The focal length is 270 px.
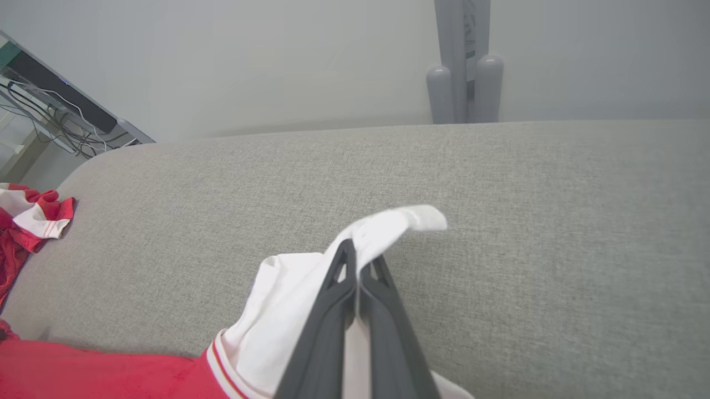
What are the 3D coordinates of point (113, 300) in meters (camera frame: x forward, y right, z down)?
(0.240, -0.215, 0.090)

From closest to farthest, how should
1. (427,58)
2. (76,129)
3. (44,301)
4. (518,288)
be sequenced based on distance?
(518,288) < (44,301) < (427,58) < (76,129)

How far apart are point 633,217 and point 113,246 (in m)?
0.444

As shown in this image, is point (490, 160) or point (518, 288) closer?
point (518, 288)

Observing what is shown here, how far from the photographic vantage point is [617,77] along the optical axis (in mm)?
377

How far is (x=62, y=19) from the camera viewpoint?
0.554 metres

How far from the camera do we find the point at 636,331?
12.8cm

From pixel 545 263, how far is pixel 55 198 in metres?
0.569

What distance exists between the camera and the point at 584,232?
16.4cm

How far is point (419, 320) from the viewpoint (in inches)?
6.25

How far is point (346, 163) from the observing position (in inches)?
10.19

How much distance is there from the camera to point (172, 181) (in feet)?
1.079

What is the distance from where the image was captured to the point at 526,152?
21.2 centimetres

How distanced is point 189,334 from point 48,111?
186.0 centimetres

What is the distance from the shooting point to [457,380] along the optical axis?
0.452 feet

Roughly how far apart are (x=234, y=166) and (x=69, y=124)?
1813 millimetres

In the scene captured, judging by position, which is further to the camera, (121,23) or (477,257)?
(121,23)

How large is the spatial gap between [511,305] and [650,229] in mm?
97

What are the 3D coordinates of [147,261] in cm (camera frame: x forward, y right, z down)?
(25.5, -19.3, 5.8)

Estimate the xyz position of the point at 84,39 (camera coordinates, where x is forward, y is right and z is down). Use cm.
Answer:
(59.5, -61.4, -36.9)

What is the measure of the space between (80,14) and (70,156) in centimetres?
154.6

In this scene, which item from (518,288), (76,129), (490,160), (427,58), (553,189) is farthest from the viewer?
(76,129)

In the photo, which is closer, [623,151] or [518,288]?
[518,288]
